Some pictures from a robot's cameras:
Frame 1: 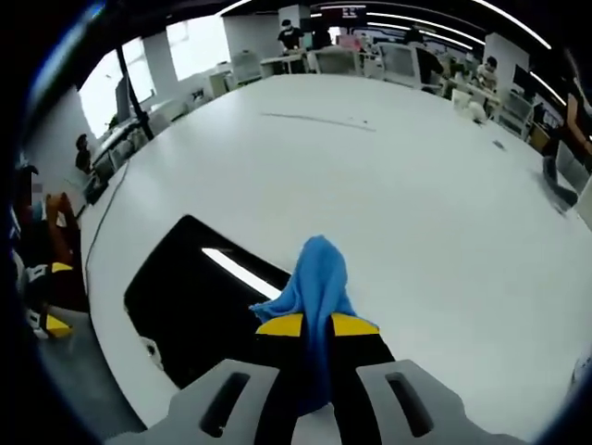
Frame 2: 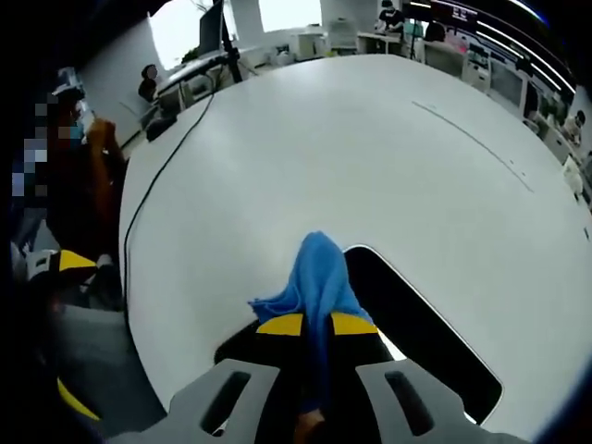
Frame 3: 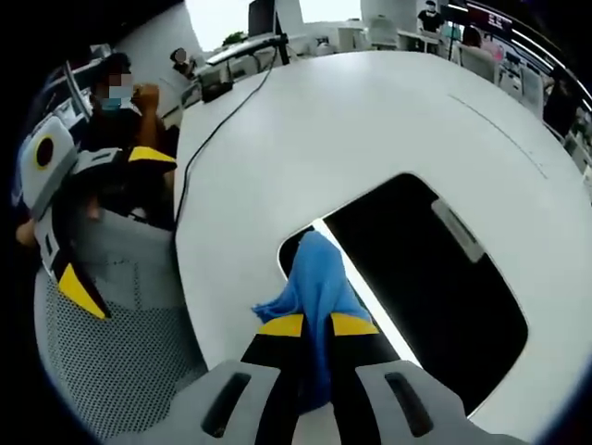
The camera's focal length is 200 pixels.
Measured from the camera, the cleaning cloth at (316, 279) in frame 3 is 10.9 cm away.
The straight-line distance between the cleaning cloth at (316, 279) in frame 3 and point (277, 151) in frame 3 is 16.8 cm.
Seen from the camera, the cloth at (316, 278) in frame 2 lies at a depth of 11.0 cm.
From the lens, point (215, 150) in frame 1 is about 33.0 cm away.
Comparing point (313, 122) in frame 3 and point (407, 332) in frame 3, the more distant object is point (313, 122) in frame 3.
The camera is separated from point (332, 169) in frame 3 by 19.0 cm.
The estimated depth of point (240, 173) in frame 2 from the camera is 21.0 cm.
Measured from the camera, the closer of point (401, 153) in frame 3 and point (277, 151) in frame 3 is point (401, 153) in frame 3.
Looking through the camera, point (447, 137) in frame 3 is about 19.6 cm away.
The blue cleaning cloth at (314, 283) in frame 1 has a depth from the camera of 11.2 cm.
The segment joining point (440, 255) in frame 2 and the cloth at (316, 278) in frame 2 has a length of 11.1 cm.
